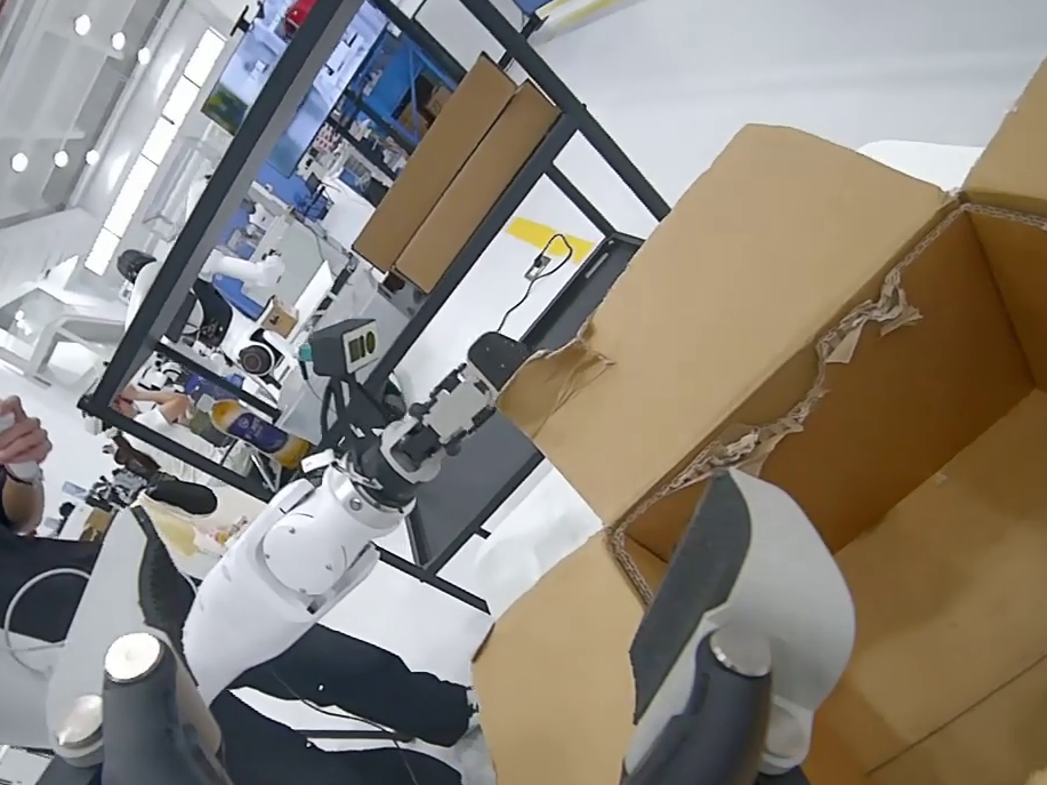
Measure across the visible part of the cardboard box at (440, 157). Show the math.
Actual span ≈ 31.4 cm
Opposite edges: (369, 262), (500, 70)
Span in pixels = √((500 − 369)² + (262 − 70)²) = 232 px
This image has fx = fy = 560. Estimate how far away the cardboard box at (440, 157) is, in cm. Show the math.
Depth = focal length × actual span / span in pixels = 560 × 31.4 / 232 = 75.8 cm
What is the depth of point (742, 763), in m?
0.07
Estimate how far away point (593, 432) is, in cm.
33.7
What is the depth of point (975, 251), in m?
0.25
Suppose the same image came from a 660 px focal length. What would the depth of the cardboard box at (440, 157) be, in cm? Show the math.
Depth = focal length × actual span / span in pixels = 660 × 31.4 / 232 = 89.3 cm
